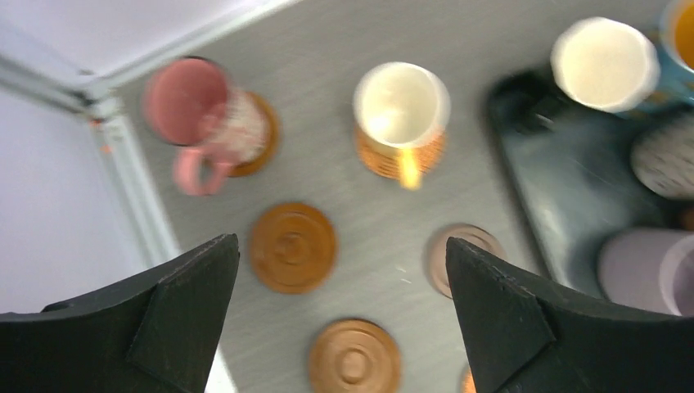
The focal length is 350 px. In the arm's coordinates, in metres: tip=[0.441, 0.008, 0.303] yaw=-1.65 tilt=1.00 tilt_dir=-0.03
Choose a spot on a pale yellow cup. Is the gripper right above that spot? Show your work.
Pale yellow cup: at (401, 94)
Going straight down, the gripper lands at: (363, 242)
Gap right in the picture ≈ 0.042 m
Gap up in the picture ≈ 0.141 m
Picture right, in the arm's axes = (cos(yaw), sin(yaw)) = (cos(-1.65), sin(-1.65)) = (-0.079, -0.997)
Picture up, in the arm's axes = (-sin(yaw), cos(yaw)) = (0.997, -0.079)
Move = gap right × picture right + gap up × picture up = 0.042 × (-0.079, -0.997) + 0.141 × (0.997, -0.079) = (0.137, -0.053) m
Goal = tip + move = (0.441, 0.008) + (0.137, -0.053) = (0.578, -0.045) m
Distance to move = √(0.137² + (-0.053)²) = 0.147 m
Lined up (within 0.02 m)? 0.147 ≥ 0.02, so no
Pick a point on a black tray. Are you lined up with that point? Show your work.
Black tray: at (584, 196)
Going straight down, the gripper lands at: (363, 242)
Gap right in the picture ≈ 0.266 m
Gap up in the picture ≈ 0.052 m
Picture right, in the arm's axes = (cos(yaw), sin(yaw)) = (cos(-1.65), sin(-1.65)) = (-0.079, -0.997)
Picture up, in the arm's axes = (-sin(yaw), cos(yaw)) = (0.997, -0.079)
Move = gap right × picture right + gap up × picture up = 0.266 × (-0.079, -0.997) + 0.052 × (0.997, -0.079) = (0.031, -0.269) m
Goal = tip + move = (0.441, 0.008) + (0.031, -0.269) = (0.472, -0.261) m
Distance to move = √(0.031² + (-0.269)²) = 0.271 m
Lined up (within 0.02 m)? 0.271 ≥ 0.02, so no
